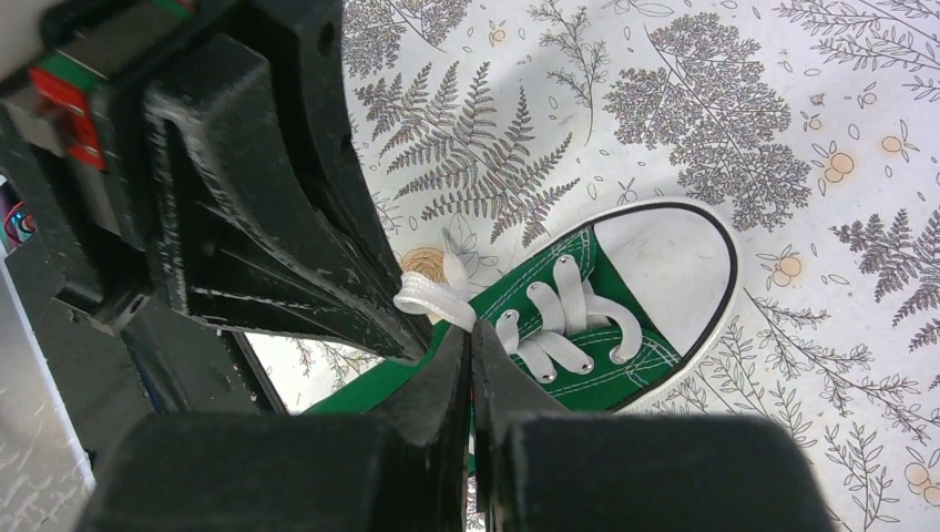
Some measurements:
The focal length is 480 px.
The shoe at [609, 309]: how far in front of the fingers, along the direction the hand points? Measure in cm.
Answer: 4 cm.
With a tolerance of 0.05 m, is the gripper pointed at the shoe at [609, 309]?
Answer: No.
